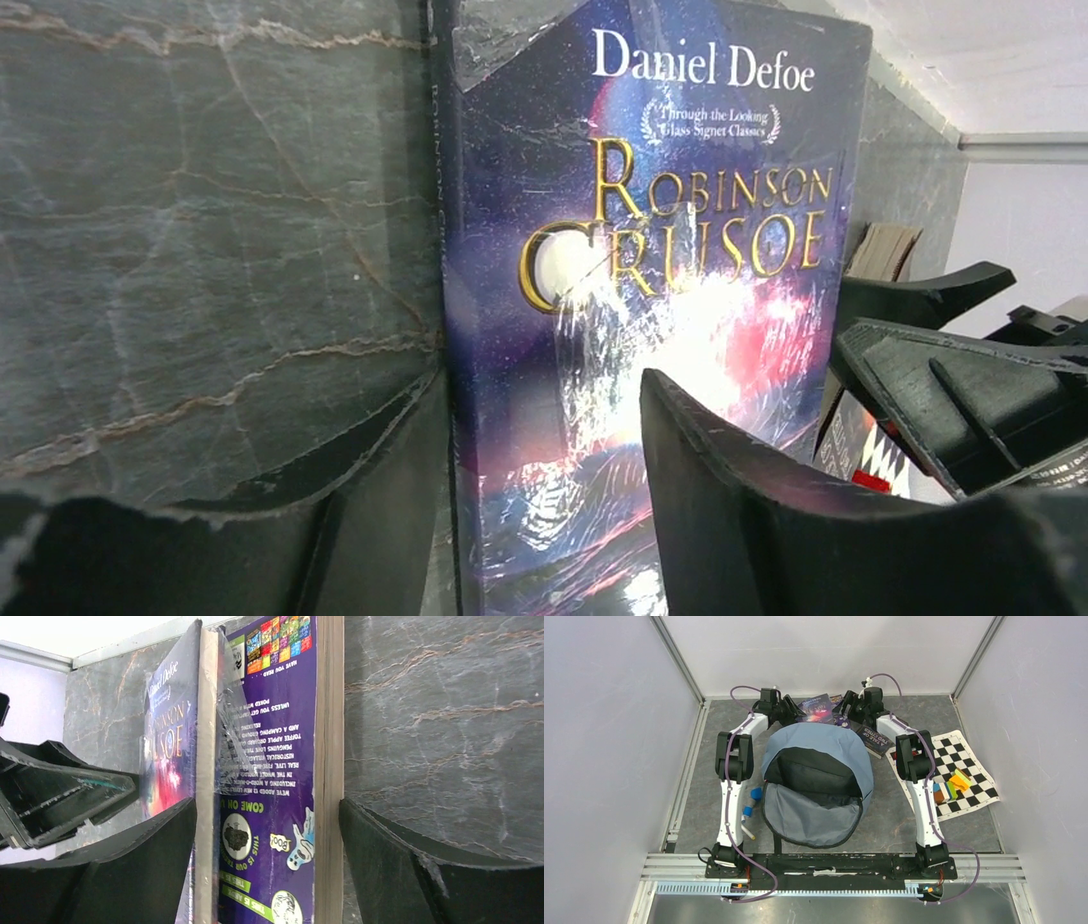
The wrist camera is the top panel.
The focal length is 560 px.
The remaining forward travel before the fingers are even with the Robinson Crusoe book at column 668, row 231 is 4 cm.
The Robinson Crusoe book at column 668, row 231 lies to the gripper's right.
